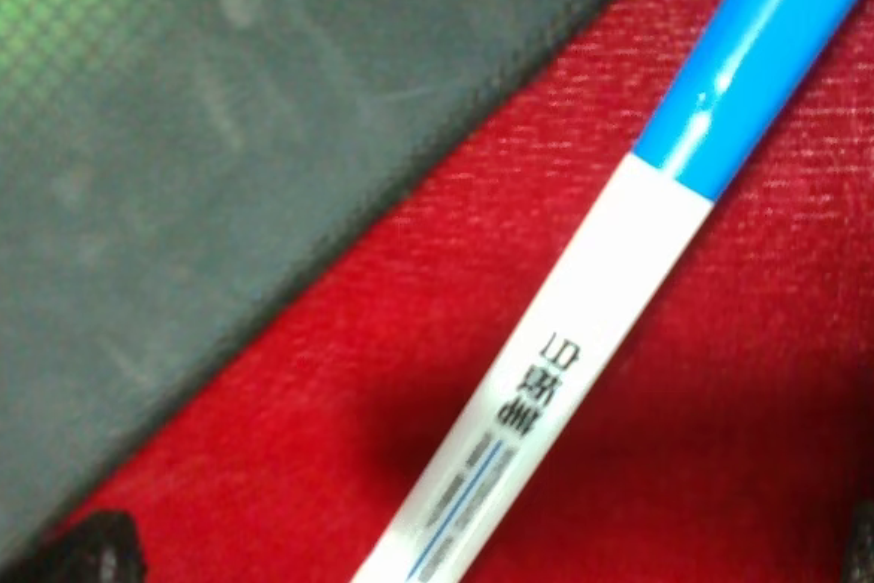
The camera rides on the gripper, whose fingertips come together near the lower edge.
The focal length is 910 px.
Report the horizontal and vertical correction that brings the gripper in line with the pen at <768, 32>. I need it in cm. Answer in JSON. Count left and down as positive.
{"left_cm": -4.2, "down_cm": -6.5}

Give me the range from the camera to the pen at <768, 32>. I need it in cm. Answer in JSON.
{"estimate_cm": 12.6}

